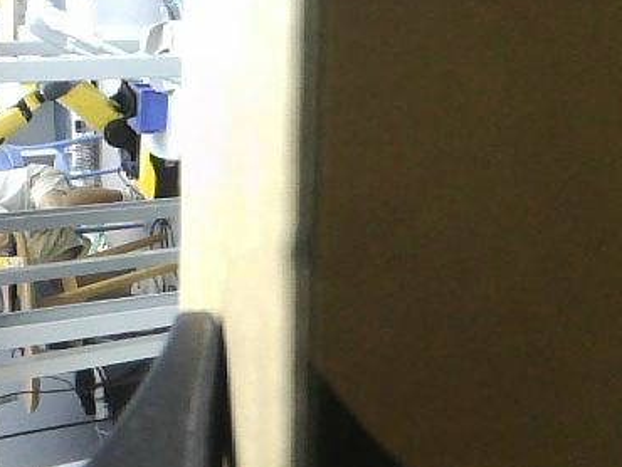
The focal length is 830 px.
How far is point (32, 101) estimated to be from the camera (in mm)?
5176

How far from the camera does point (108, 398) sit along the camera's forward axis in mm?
3334

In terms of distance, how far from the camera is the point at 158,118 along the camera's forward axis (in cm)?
351.5

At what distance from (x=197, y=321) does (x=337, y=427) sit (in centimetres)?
3.1

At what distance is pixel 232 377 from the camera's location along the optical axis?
11.1 cm

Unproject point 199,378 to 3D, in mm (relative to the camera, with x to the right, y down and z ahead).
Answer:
(-13, 17, 97)

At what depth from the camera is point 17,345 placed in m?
2.241

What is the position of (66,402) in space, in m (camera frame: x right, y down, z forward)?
(-1.141, 0.789, 3.886)

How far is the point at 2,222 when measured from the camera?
3380mm

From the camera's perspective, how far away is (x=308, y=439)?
0.084 metres

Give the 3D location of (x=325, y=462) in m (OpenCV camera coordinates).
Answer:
(0.001, 0.021, 0.081)

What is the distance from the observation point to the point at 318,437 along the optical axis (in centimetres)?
8.5

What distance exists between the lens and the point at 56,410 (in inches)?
151.07
